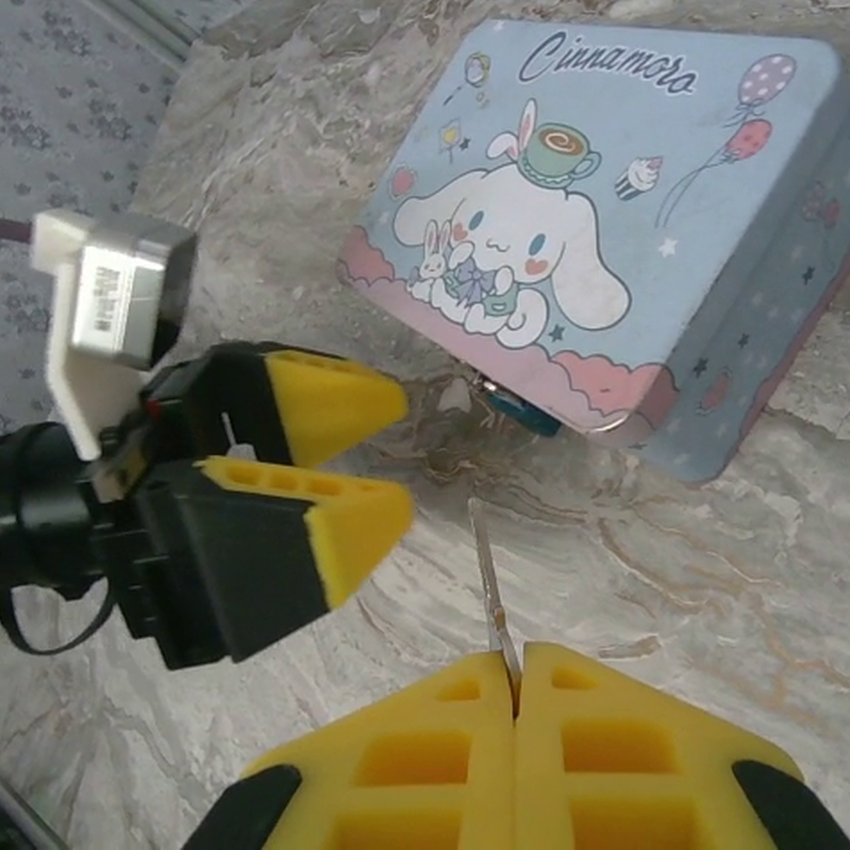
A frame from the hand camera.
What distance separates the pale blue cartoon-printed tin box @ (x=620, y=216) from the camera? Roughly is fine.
roughly 22 cm

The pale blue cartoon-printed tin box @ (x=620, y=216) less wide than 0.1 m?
no

